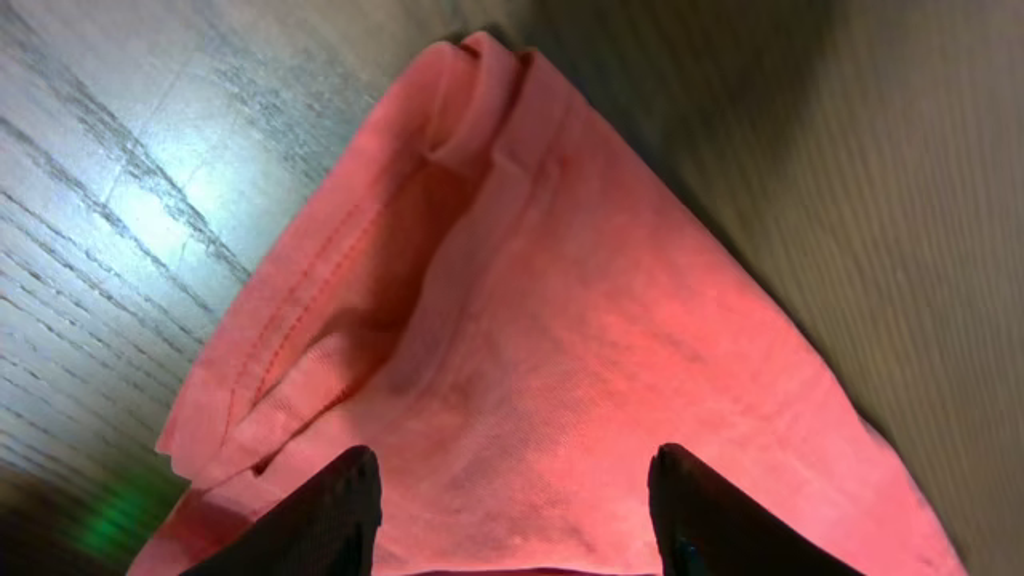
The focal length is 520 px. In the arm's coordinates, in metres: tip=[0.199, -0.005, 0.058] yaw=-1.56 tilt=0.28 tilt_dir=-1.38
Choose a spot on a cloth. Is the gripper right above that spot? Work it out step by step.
Cloth: at (500, 322)
Going straight down, the gripper lands at: (449, 309)
Gap right in the image ≈ 0.016 m
Gap up in the image ≈ -0.006 m
Image right, in the arm's axes = (cos(yaw), sin(yaw)) = (cos(-1.56), sin(-1.56)) = (0.011, -1.000)
Image up, in the arm's axes = (-sin(yaw), cos(yaw)) = (1.000, 0.011)
Move = gap right · image right + gap up · image up = 0.016 · (0.011, -1.000) + (-0.006) · (1.000, 0.011) = (-0.006, -0.016) m
Target = tip + move = (0.199, -0.005) + (-0.006, -0.016) = (0.193, -0.021) m
Distance to move = √((-0.006)² + (-0.016)²) = 0.017 m
Lined up (within 0.02 m)? 0.017 < 0.02, so yes
